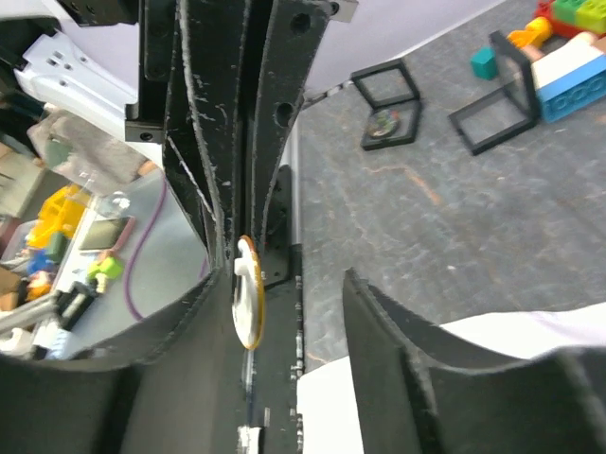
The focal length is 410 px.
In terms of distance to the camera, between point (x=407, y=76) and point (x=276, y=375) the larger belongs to point (x=407, y=76).
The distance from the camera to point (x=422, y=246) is 41.6 centimeters.
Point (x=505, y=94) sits 46.0 centimeters from the camera.
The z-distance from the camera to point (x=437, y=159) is 46.8 centimeters.
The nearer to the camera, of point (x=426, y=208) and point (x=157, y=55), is point (x=157, y=55).
